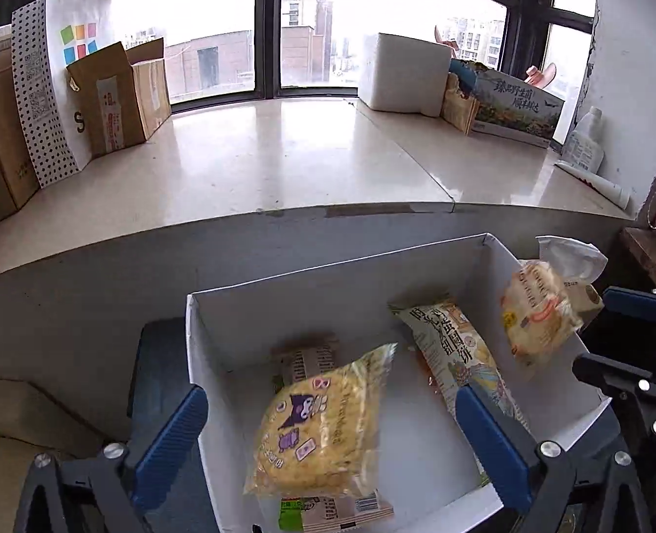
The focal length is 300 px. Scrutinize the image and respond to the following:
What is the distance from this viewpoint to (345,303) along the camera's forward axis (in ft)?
0.871

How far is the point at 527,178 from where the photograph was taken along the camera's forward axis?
399 millimetres

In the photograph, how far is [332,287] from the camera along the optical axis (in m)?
0.249

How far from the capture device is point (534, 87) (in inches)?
18.81

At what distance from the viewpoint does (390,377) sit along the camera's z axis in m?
0.283

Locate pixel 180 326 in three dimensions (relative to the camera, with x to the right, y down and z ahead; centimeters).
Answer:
(-17.8, 6.9, 32.6)

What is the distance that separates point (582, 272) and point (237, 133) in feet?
1.770

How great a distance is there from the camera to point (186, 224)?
0.842 ft

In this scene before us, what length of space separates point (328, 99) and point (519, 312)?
65.2 cm

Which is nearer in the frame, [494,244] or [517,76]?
[494,244]

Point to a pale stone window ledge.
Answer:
[291, 165]

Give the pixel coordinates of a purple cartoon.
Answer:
(320, 429)

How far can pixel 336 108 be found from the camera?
0.578 metres

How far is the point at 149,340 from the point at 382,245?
295 mm

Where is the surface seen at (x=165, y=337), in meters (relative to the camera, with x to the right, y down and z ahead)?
(-0.195, 0.080, 0.313)

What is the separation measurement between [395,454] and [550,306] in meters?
0.182

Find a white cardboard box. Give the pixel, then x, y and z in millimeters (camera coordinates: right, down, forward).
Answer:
(301,273), at (-20, 5, 228)

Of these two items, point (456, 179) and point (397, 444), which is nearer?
point (397, 444)

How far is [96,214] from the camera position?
0.914 ft
